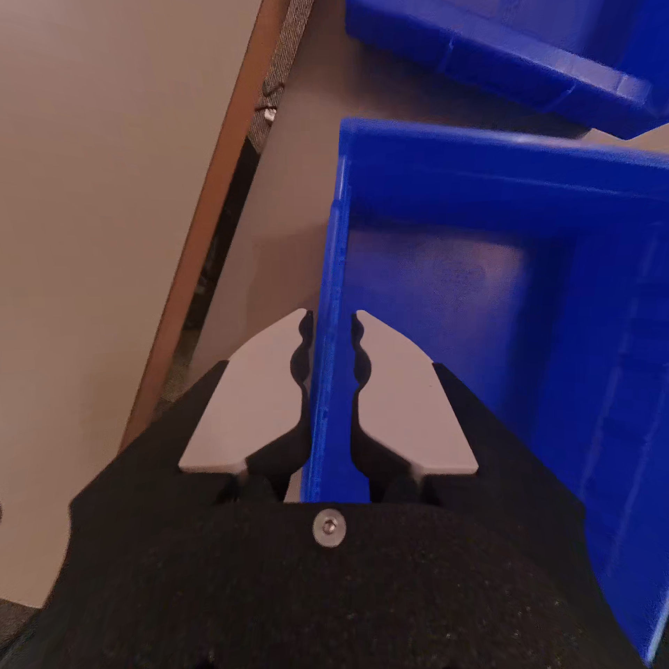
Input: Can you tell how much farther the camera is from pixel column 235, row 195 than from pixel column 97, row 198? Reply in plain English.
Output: Relative to the camera, pixel column 235, row 195 is deeper than pixel column 97, row 198 by 6.3 centimeters.
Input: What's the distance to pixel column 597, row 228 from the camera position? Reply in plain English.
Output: The z-distance from the camera to pixel column 597, row 228 is 19.4 centimeters.
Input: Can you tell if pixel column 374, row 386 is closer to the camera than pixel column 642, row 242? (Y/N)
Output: Y
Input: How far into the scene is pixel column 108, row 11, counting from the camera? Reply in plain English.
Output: Relative to the camera, pixel column 108, row 11 sits at a depth of 14.1 centimeters.
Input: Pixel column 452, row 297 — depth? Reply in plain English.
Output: The camera sees pixel column 452, row 297 at a depth of 22.4 centimeters.
